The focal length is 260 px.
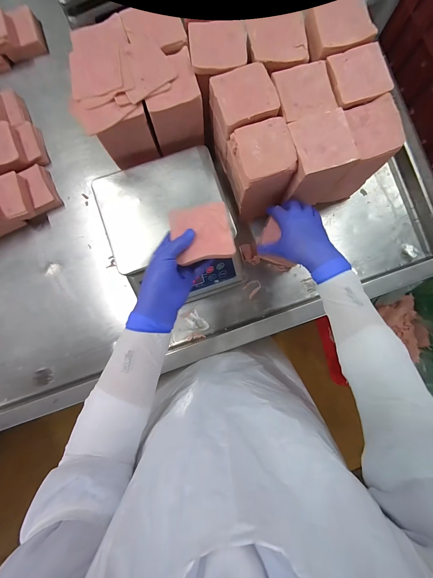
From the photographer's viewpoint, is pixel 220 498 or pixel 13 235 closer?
pixel 220 498

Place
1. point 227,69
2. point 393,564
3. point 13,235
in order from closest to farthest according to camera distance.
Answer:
point 393,564, point 227,69, point 13,235

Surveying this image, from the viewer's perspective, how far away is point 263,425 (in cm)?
27.9

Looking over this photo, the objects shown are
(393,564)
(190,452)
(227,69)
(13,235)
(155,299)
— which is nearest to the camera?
(393,564)

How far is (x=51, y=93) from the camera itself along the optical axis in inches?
24.60

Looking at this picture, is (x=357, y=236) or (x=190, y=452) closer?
(x=190, y=452)

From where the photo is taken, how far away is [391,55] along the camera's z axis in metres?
0.583

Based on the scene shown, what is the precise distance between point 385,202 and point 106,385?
0.673 metres

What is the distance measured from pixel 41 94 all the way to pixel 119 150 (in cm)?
34.0

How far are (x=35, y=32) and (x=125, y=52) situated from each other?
0.429 meters

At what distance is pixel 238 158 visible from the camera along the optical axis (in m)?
0.413

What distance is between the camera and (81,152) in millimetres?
627

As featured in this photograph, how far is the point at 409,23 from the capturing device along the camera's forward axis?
534 millimetres

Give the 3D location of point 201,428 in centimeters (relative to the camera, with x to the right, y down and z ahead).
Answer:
(-1.6, 14.6, 27.2)

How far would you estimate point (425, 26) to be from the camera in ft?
1.679

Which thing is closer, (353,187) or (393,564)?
(393,564)

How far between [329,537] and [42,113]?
0.885m

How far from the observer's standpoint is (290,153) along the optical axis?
1.323 ft

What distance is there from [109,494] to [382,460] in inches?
11.18

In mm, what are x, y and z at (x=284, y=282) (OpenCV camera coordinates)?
(154, -15, 586)

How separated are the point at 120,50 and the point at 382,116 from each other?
431 mm

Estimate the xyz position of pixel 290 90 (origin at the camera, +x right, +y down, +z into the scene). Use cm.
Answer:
(12.0, -32.1, 41.6)

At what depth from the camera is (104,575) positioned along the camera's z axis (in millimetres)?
164
